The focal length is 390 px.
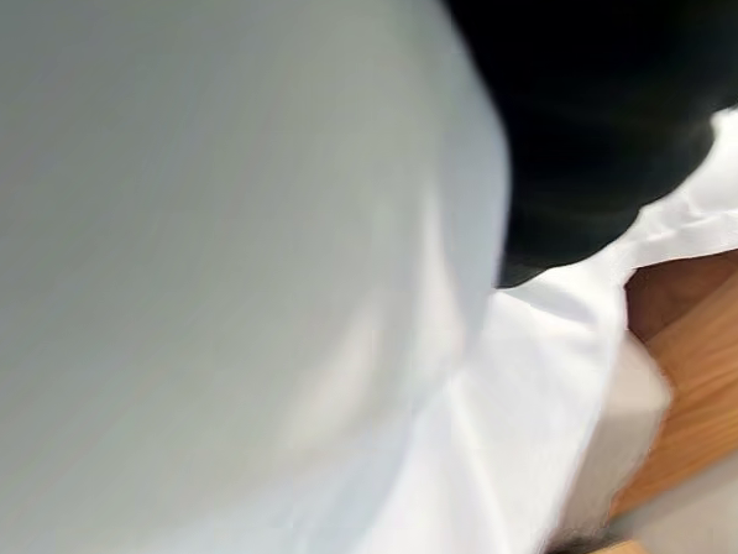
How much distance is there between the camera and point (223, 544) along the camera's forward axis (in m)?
0.125

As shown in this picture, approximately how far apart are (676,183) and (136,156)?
4.80 inches

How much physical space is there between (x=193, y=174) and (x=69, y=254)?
0.028 metres

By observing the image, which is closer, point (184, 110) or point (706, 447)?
point (184, 110)

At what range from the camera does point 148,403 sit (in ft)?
0.282

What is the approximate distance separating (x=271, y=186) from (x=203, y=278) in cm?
2.6

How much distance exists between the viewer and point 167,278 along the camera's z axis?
85 mm

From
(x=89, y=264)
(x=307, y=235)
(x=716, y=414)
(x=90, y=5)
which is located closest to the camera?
(x=90, y=5)

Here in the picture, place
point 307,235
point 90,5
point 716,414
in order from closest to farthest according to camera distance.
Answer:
point 90,5
point 307,235
point 716,414

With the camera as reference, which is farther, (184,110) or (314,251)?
(314,251)

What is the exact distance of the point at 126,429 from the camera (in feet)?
0.282

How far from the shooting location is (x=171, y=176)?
82mm

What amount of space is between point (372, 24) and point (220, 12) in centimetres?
3.2

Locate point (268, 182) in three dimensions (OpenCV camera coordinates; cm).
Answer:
(-2.2, -2.1, 8.8)

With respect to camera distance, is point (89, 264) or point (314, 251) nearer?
point (89, 264)

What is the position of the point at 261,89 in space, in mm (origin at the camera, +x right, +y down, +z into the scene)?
(-26, -46, 98)

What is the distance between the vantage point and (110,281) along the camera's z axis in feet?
0.261

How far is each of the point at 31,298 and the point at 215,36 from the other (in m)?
0.062

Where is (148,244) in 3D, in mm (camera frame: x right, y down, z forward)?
(-45, -7, 82)

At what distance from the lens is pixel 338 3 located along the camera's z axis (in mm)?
84

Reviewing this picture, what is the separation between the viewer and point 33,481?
0.082 m

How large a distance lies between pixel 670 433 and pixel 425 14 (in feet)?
1.856

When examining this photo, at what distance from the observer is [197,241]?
88 mm
